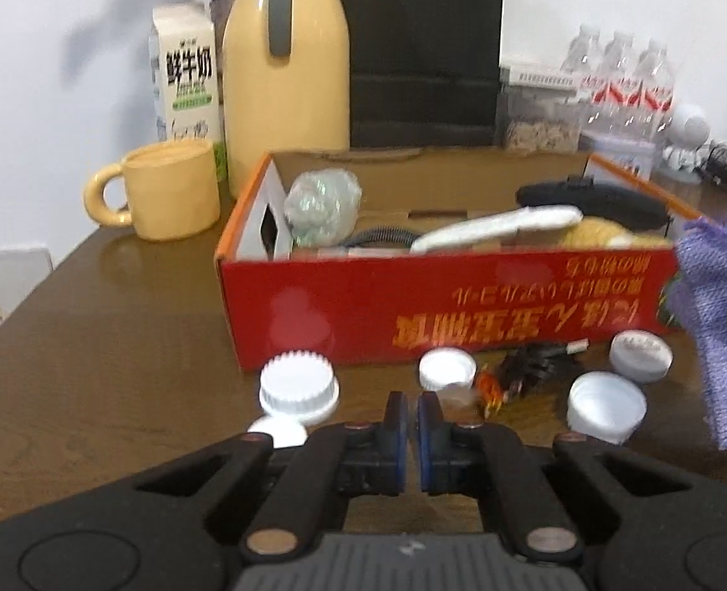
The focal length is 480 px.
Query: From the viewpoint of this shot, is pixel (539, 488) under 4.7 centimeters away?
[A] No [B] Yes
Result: A
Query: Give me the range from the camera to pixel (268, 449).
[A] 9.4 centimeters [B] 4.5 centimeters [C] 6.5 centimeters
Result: A
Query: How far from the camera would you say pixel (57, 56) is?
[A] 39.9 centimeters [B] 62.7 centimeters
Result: B
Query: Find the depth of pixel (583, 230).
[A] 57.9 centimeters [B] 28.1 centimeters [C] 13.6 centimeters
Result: B
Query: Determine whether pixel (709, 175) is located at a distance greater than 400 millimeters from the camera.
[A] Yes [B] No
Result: A
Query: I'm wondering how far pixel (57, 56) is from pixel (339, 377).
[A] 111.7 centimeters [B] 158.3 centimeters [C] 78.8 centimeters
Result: C
